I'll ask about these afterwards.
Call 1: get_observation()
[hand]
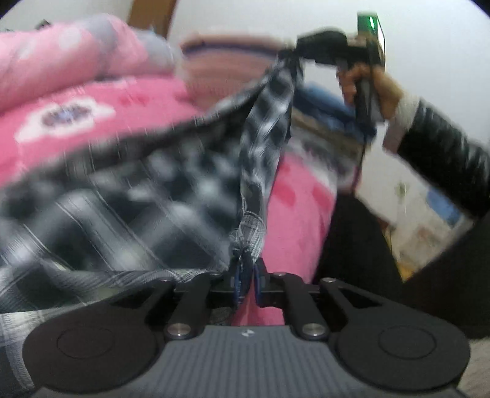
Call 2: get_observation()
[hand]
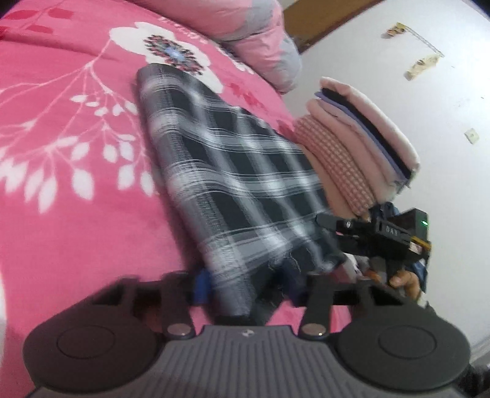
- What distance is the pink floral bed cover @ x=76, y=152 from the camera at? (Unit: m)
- 0.118 metres
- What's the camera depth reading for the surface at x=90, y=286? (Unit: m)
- 0.090 metres
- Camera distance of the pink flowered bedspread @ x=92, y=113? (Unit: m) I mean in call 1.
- 0.375 metres
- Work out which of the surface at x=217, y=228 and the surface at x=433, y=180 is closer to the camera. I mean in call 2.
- the surface at x=217, y=228
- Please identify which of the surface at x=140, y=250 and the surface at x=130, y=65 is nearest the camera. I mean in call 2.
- the surface at x=140, y=250
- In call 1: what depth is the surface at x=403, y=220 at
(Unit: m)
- 1.351 metres
